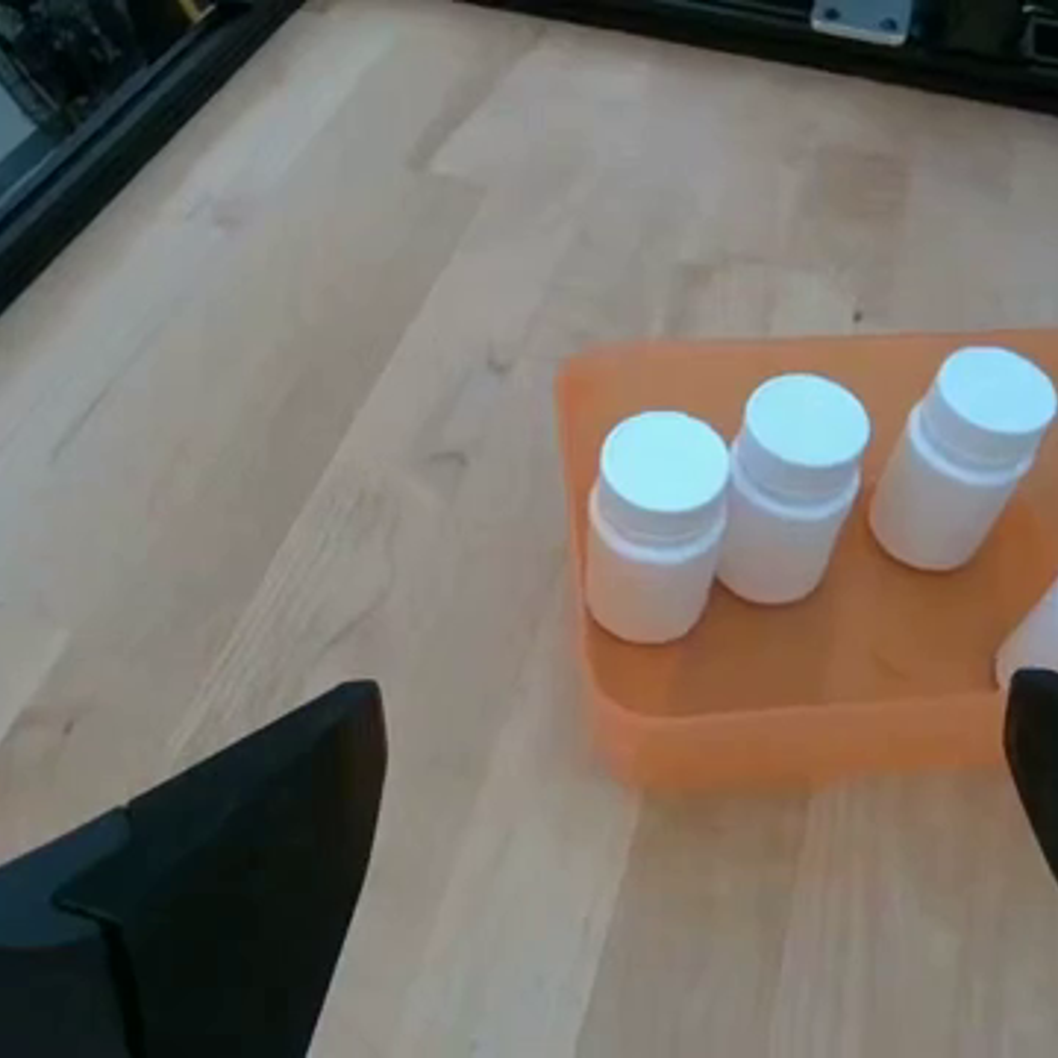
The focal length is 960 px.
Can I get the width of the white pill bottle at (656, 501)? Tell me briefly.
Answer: I'd say 39 millimetres.
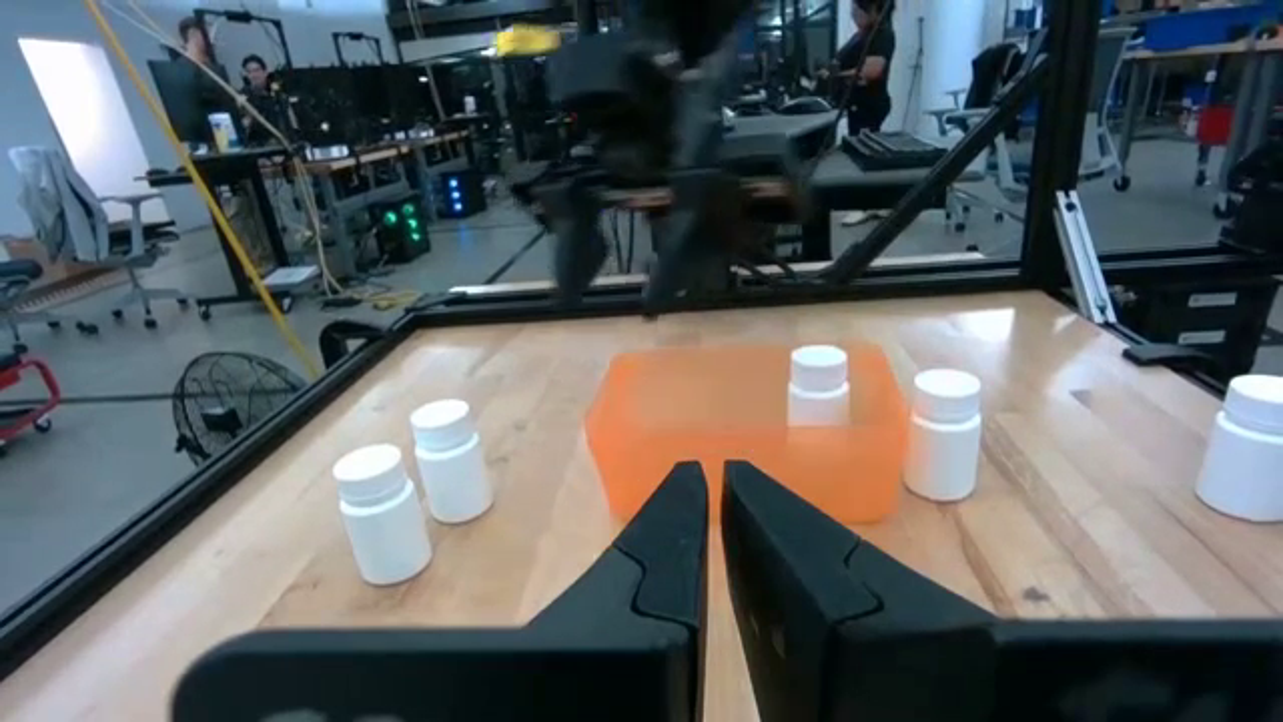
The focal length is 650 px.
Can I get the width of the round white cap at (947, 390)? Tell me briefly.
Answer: I'd say 34 millimetres.
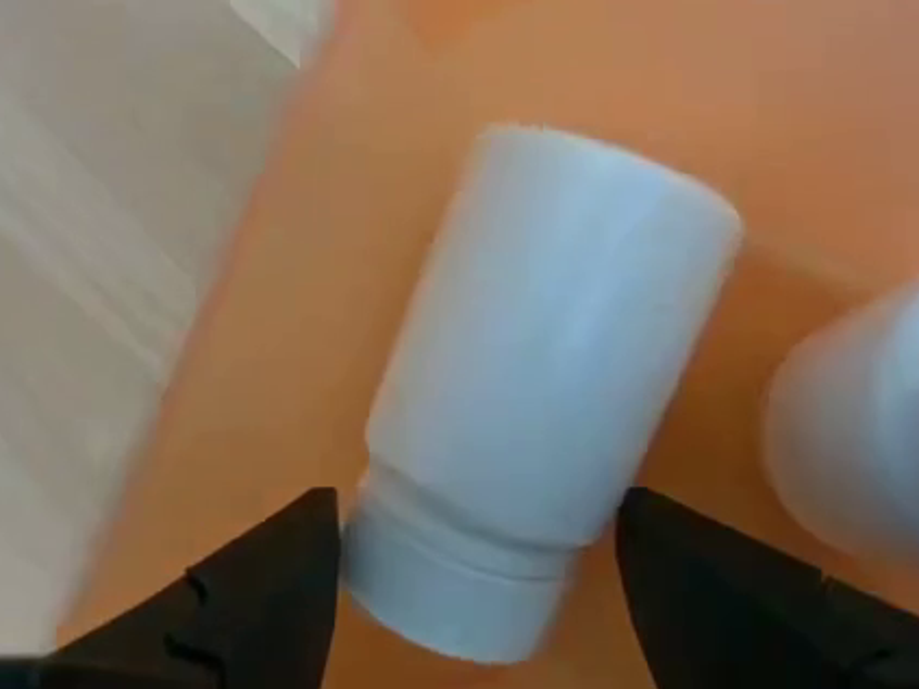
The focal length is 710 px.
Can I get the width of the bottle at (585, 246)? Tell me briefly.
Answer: I'd say 37 millimetres.
